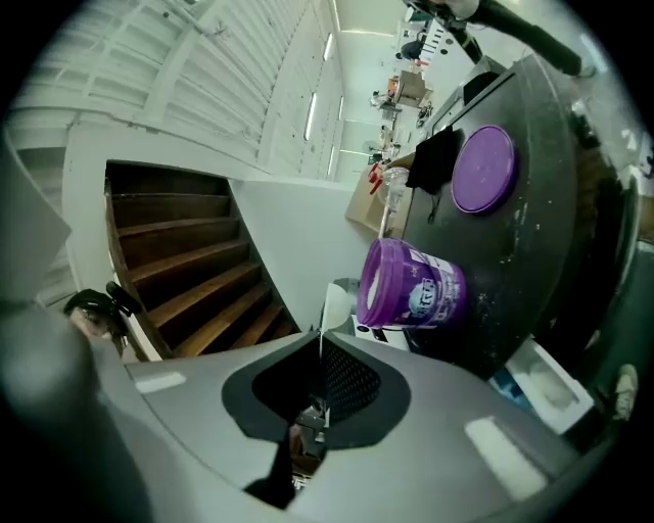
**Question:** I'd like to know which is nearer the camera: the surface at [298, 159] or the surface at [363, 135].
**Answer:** surface at [298, 159]

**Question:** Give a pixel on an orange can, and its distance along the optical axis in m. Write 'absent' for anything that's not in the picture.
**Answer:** absent

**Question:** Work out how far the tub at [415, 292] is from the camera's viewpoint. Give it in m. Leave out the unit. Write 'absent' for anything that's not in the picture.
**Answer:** 0.20

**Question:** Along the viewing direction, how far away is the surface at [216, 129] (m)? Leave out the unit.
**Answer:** 1.15

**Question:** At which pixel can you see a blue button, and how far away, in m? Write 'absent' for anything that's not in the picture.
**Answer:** absent

